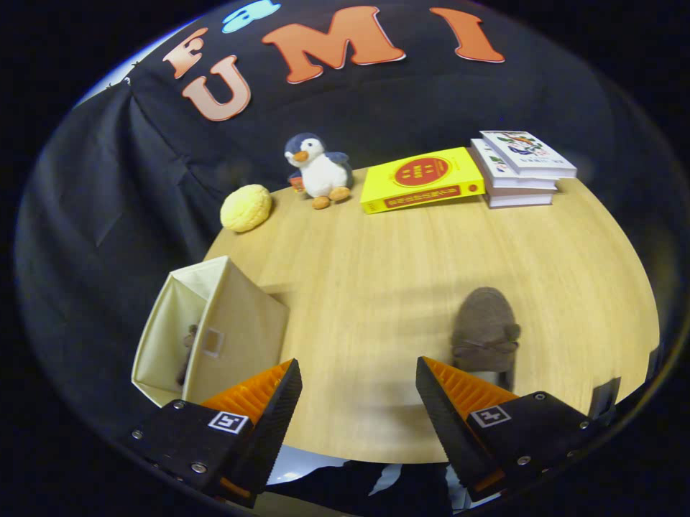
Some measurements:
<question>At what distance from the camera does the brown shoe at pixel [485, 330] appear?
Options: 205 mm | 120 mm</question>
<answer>205 mm</answer>
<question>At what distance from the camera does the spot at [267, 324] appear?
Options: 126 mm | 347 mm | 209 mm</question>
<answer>347 mm</answer>
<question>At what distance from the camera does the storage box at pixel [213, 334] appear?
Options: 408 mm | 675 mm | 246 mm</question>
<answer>246 mm</answer>
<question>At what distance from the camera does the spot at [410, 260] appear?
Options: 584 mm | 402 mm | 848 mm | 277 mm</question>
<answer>402 mm</answer>
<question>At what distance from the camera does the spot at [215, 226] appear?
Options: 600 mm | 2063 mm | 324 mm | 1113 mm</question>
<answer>1113 mm</answer>
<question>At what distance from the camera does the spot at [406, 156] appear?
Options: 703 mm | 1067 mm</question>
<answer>703 mm</answer>
